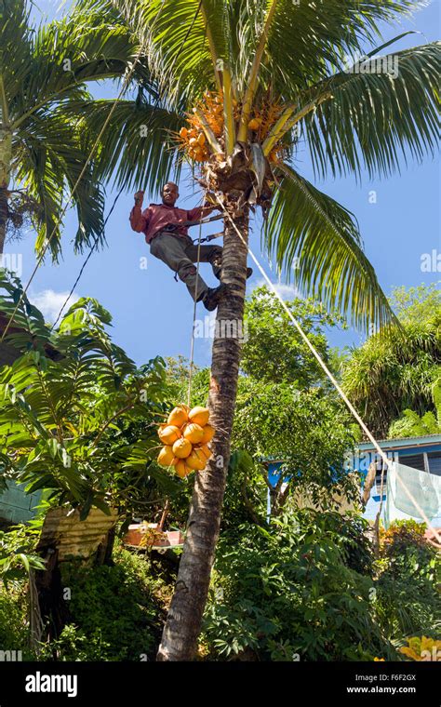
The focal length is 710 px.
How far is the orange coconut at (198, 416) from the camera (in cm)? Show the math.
Opposite edges: (188, 416), (209, 416)
Real size: about 12.7 cm
Apparent size = 209 - 188 = 21 px
Distance = focal length * real size / apparent size = 710 * 12.7 / 21 = 429.4 cm
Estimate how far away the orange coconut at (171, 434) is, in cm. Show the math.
Opposite edges: (158, 435), (181, 435)
Real size: about 13.5 cm
Apparent size = 181 - 158 = 23 px
Distance = focal length * real size / apparent size = 710 * 13.5 / 23 = 416.7 cm
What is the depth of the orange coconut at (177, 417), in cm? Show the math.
Opposite edges: (180, 405), (180, 428)
Real size: about 13.5 cm
Apparent size = 428 - 405 = 23 px
Distance = focal length * real size / apparent size = 710 * 13.5 / 23 = 416.7 cm
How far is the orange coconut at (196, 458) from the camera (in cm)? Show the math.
Opposite edges: (196, 448), (196, 471)
Real size: about 13.6 cm
Apparent size = 471 - 448 = 23 px
Distance = focal length * real size / apparent size = 710 * 13.6 / 23 = 419.8 cm
